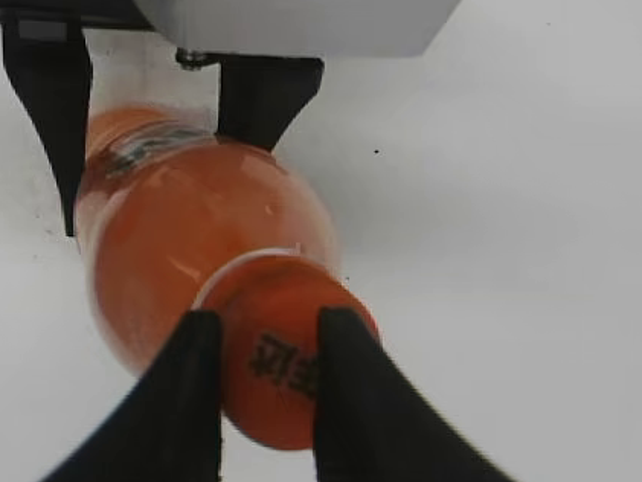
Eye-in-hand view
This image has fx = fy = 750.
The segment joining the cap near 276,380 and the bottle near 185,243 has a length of 1.6 inches.
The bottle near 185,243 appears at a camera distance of 5.6 inches.
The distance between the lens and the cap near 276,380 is 4.5 inches.
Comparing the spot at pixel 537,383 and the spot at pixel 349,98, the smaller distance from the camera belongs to the spot at pixel 349,98.
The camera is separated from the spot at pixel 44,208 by 12.9 inches.
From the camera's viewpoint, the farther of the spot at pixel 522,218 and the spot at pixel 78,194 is the spot at pixel 522,218.
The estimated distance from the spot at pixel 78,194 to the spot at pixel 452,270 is 9.0 inches.
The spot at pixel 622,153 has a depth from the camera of 16.8 inches.
